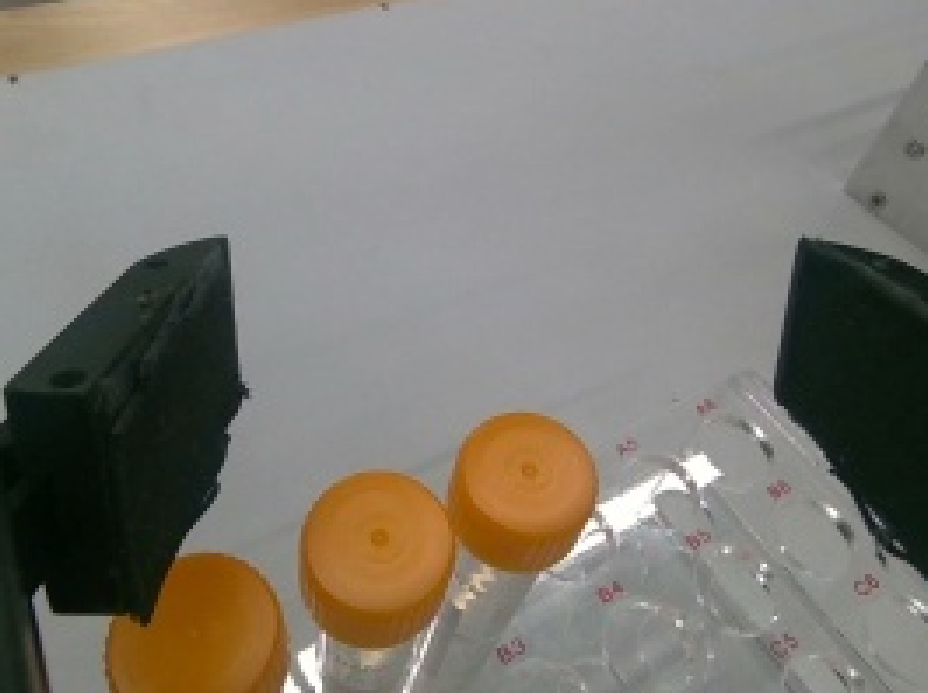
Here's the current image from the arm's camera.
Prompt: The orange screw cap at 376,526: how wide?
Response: Roughly 20 millimetres

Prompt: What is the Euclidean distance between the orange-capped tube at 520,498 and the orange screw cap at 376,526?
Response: Roughly 20 millimetres

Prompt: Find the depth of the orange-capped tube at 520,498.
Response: Roughly 106 millimetres

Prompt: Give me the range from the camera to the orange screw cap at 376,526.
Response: Roughly 101 millimetres

